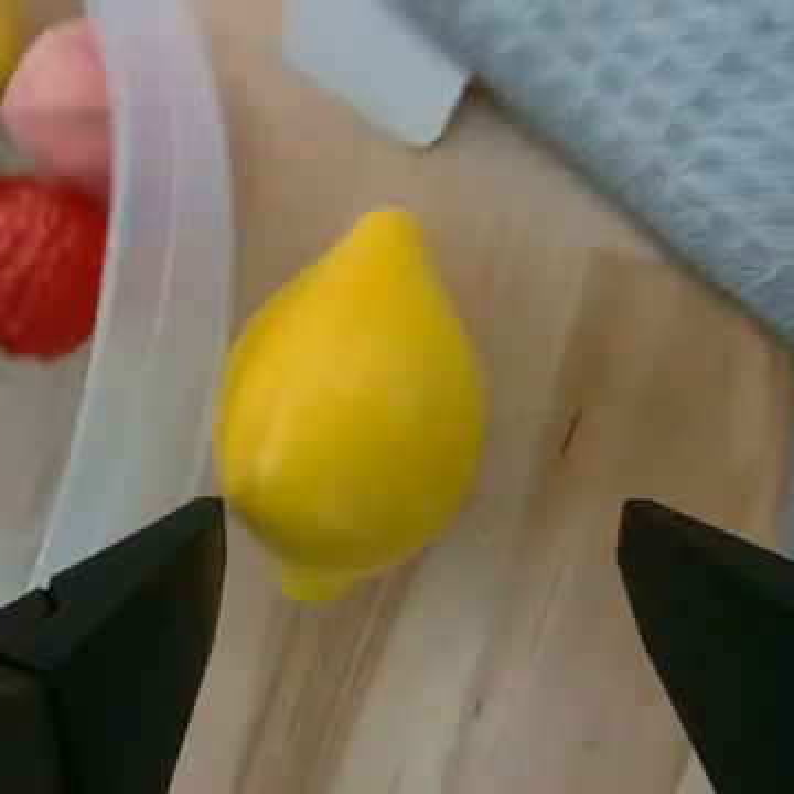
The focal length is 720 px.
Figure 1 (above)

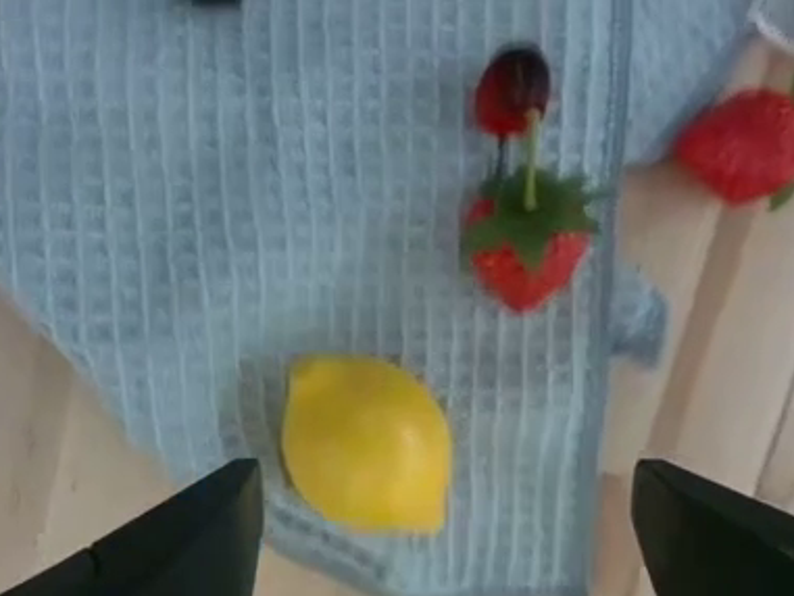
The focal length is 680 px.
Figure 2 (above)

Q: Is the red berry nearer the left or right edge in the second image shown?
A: Right.
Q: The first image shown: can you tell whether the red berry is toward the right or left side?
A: Left.
